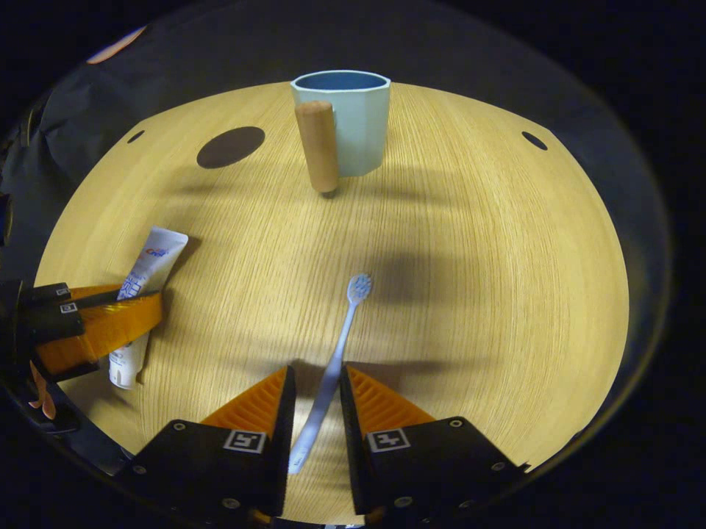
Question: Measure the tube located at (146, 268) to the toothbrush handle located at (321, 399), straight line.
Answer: 18 cm

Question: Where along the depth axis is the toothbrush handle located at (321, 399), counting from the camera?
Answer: 13 cm

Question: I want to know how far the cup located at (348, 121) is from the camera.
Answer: 14 cm

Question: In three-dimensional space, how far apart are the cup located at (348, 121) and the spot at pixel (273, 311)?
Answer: 17 cm

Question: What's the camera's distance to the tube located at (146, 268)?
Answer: 14 cm

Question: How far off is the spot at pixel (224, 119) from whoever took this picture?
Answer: 28 cm

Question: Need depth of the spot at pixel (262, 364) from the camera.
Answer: 14 cm

